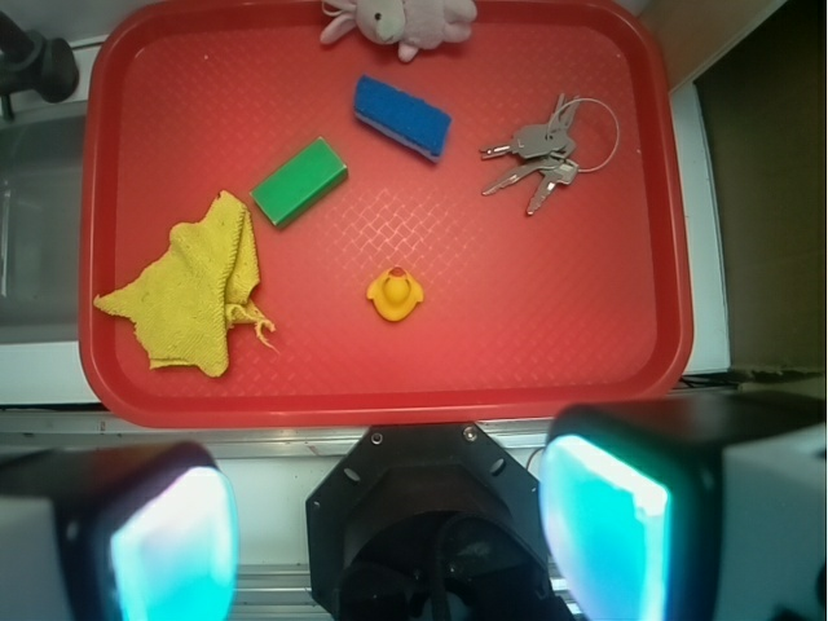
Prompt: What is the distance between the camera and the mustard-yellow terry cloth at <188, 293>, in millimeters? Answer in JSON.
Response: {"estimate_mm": 255}

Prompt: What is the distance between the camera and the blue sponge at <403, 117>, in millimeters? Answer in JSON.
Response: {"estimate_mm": 274}

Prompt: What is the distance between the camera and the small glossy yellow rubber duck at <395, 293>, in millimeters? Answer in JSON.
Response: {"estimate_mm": 256}

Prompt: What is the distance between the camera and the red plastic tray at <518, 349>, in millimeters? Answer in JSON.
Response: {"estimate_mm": 278}

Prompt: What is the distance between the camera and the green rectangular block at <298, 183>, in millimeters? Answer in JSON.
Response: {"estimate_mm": 267}

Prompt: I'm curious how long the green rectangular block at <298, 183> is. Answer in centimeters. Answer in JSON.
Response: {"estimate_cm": 6.0}

